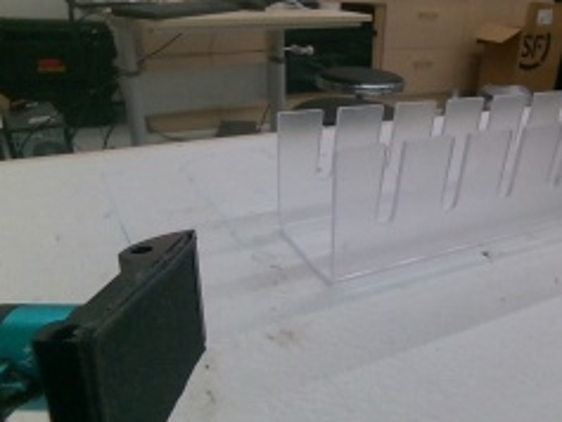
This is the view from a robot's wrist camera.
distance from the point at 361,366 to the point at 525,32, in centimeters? about 312.0 cm
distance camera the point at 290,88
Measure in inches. about 98.3 in
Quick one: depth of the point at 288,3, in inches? about 73.3 in
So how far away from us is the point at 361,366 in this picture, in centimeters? about 19.5 cm
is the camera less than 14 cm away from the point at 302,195 no
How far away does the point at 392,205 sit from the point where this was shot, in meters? about 0.243 m
